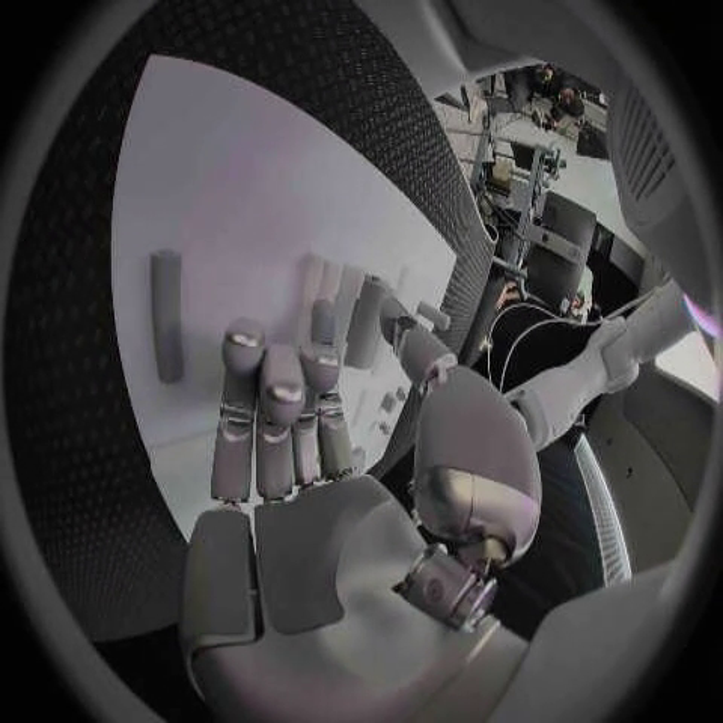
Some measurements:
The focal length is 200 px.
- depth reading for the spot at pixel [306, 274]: 13.1 centimeters
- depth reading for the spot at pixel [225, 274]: 9.3 centimeters
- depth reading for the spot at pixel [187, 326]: 8.7 centimeters
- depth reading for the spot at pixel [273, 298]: 12.1 centimeters
